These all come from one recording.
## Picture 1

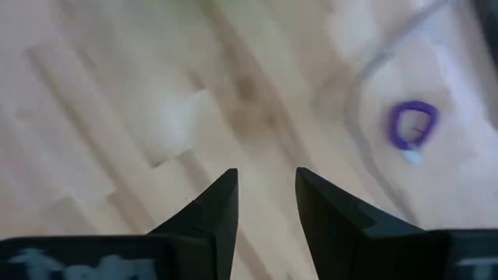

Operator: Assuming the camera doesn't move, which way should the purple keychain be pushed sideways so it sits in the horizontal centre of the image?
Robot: left
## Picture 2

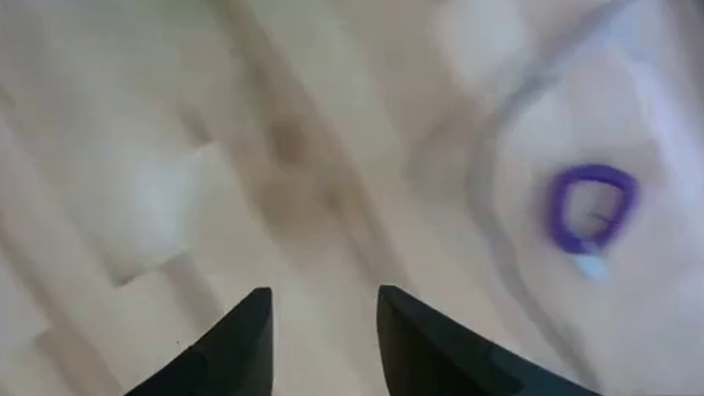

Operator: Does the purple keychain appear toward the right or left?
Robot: right
